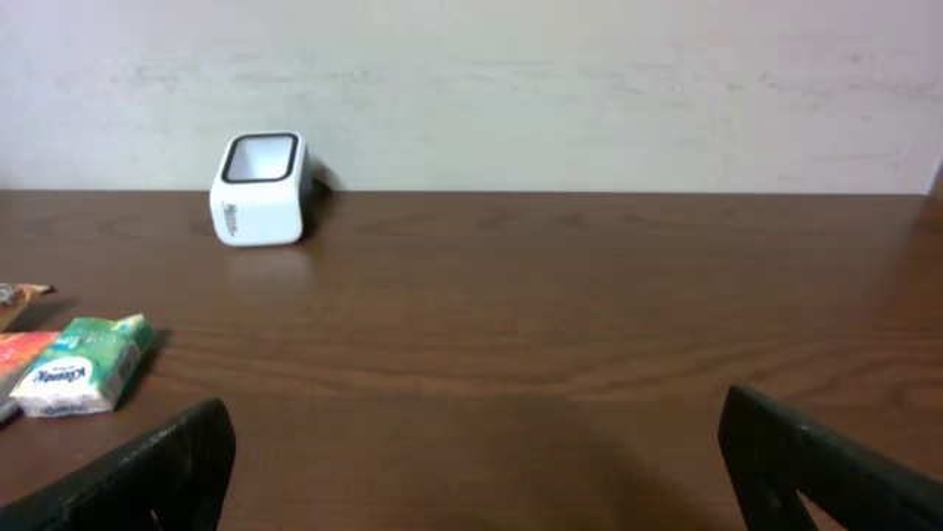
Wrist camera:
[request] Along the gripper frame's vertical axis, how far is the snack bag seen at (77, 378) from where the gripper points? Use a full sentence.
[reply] The up/down offset of the snack bag seen at (77, 378) from the tool axis, in the gripper's own frame, is 11.6 cm down.
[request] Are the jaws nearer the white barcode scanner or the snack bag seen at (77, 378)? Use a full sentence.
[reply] For the white barcode scanner versus the snack bag seen at (77, 378), the item nearer the tool tip is the snack bag.
